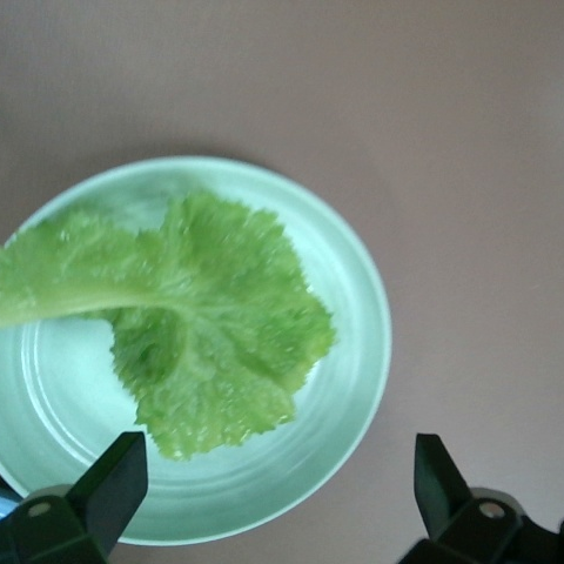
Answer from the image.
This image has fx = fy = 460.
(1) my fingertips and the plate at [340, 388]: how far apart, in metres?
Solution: Looks like 0.10 metres.
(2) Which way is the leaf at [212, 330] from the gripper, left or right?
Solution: Easy: left.
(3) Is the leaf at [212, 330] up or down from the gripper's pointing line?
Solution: Go up.
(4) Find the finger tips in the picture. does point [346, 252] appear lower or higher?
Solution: Point [346, 252] is higher in the picture.
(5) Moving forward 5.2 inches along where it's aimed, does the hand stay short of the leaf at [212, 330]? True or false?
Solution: False.
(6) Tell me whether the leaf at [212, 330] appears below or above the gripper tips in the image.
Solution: In the image, the leaf at [212, 330] is above the gripper tips.
